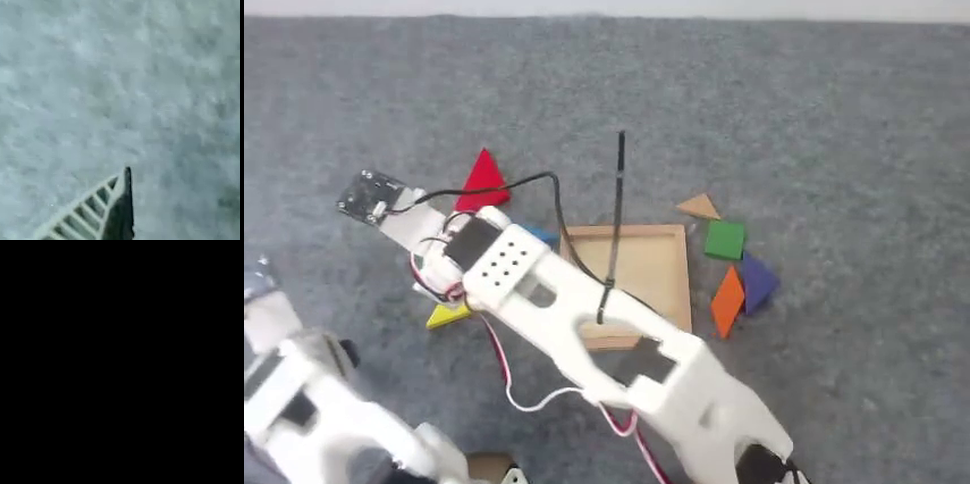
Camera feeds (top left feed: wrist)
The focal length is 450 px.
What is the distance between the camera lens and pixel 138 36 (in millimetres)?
122

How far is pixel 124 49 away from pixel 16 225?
2.37 inches

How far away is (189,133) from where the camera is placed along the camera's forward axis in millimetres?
122

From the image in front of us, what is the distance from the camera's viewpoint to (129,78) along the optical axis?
0.12 meters

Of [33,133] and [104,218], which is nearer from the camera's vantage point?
[104,218]

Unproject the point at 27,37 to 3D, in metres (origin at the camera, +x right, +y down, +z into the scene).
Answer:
(-0.025, -0.022, 0.128)

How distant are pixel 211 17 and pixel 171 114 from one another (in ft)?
0.09

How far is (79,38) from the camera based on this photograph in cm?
12.5

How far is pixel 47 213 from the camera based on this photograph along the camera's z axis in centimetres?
13.3

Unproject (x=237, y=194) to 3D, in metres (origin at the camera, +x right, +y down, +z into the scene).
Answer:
(0.032, 0.020, 0.122)

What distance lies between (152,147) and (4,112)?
0.04 meters

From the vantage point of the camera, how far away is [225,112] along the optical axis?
0.394ft

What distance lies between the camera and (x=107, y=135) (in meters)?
0.13

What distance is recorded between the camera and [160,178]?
12.5 centimetres

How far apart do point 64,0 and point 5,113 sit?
36mm

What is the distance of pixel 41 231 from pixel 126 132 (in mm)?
39

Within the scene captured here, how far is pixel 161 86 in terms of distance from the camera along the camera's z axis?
12.3 centimetres

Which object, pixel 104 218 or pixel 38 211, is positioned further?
pixel 38 211

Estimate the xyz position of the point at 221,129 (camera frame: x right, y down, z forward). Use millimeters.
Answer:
(27, 3, 121)

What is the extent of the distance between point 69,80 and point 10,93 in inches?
0.68
